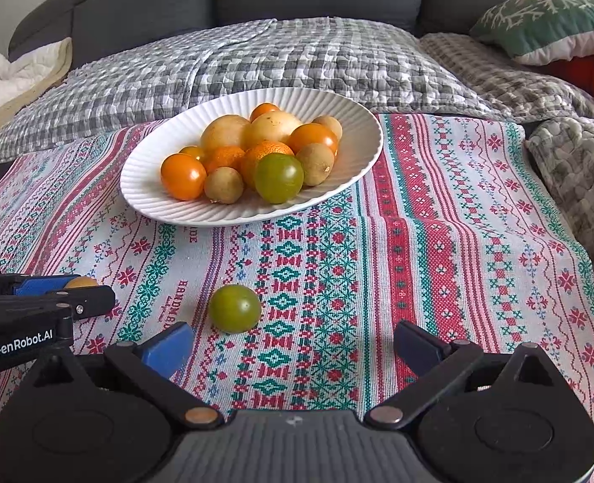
camera to the green tomato near 235,308 distance pls
Answer in a sentence.
The distance from the camera to the green tomato near 235,308 is 15.5 cm.
Estimate how far from the lens point 111,304 is. Answer in a sentence.
The z-distance from the camera to point 111,304 is 16.5 cm.
Please report the distance between the lens and point 134,133. Answer in a sentence.
From the lens, point 134,133 is about 33.7 cm away.
